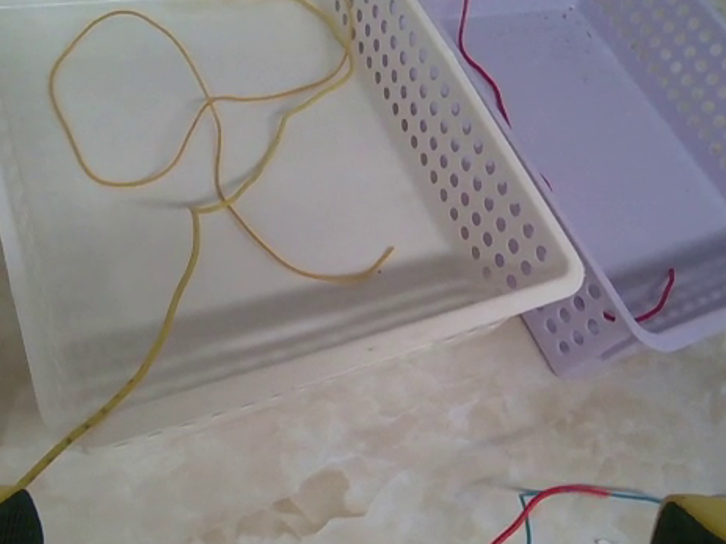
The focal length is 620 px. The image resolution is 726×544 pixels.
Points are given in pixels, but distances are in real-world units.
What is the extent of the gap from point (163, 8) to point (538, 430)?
14.84 inches

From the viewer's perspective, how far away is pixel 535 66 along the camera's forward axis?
521 mm

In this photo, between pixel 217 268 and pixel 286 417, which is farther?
pixel 217 268

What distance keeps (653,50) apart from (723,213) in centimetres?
14.9

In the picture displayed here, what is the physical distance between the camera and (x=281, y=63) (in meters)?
0.441

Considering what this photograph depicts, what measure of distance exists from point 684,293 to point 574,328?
143mm

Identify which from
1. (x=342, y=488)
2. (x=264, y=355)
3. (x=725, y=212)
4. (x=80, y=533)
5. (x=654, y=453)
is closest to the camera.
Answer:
(x=80, y=533)

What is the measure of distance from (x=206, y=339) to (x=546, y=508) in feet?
0.672

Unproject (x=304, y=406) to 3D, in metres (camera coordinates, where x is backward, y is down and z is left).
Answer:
(-0.323, 0.071, 0.031)

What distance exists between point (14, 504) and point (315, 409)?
0.243 meters

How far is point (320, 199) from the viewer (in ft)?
1.283

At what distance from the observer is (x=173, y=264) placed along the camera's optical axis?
0.340 metres

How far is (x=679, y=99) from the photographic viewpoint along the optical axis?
517mm

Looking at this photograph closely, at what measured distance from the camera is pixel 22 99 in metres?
0.366

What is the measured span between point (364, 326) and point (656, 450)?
19.1 centimetres

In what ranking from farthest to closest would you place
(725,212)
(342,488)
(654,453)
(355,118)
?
(725,212), (355,118), (654,453), (342,488)

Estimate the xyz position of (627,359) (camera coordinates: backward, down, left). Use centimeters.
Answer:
(-39.8, 5.7, -16.9)

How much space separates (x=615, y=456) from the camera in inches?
14.17

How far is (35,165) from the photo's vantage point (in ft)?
1.137

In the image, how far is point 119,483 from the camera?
0.279m

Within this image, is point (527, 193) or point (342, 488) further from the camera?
point (527, 193)

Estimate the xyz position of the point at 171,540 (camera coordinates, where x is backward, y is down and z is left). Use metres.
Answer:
(-0.273, 0.123, 0.087)

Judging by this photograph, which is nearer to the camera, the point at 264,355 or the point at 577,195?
the point at 264,355
